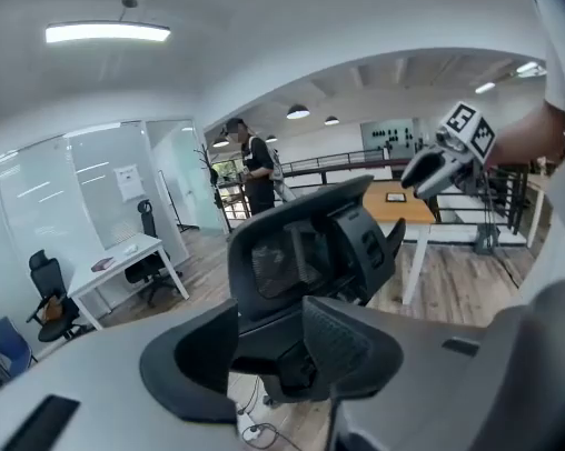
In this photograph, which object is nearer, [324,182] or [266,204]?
[266,204]

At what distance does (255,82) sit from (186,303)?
9.882 ft

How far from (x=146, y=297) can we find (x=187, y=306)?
0.790 metres

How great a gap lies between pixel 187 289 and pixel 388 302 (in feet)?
7.227

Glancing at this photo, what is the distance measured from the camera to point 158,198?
83.46 inches

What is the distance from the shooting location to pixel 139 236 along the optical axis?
1.736 m

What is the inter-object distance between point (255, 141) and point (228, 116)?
1430mm

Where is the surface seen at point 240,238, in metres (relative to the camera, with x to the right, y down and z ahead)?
(-0.057, 0.018, 0.227)

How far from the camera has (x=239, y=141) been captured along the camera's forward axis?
1584 millimetres

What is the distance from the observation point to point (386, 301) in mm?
1316

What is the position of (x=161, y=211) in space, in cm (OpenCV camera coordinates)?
(-181.8, -20.1, 217.7)

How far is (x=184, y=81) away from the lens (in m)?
2.145

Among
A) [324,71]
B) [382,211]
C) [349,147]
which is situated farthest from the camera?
[349,147]

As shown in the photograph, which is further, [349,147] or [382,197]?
[349,147]

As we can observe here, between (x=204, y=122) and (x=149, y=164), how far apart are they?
4.399 feet

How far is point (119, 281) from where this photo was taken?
165.5 centimetres

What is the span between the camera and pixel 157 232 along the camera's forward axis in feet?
7.005

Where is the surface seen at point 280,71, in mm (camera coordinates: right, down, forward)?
(8, -1974, 1683)

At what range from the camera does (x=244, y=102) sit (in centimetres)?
210.7

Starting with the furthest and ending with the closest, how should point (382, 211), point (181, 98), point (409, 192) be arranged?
point (181, 98)
point (409, 192)
point (382, 211)

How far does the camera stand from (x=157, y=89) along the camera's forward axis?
180.7cm

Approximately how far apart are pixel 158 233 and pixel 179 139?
1.816 metres

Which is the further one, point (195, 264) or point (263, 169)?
point (195, 264)
